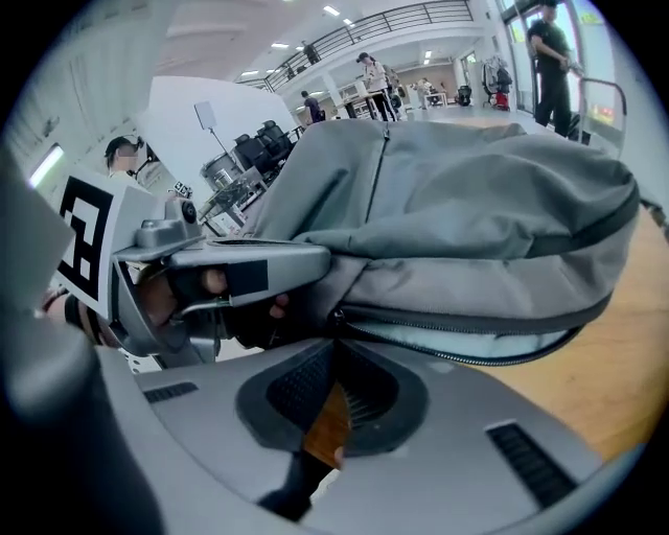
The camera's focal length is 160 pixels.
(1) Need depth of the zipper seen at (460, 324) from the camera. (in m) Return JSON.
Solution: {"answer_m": 0.075}
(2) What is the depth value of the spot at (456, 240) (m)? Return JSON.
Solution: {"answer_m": 0.095}
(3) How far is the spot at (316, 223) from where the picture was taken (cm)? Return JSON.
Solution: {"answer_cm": 19.2}
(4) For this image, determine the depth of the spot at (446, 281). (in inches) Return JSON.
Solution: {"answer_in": 3.5}
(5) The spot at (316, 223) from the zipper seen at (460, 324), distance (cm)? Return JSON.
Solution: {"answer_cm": 17.4}
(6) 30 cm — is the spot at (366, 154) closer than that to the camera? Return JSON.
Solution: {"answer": true}
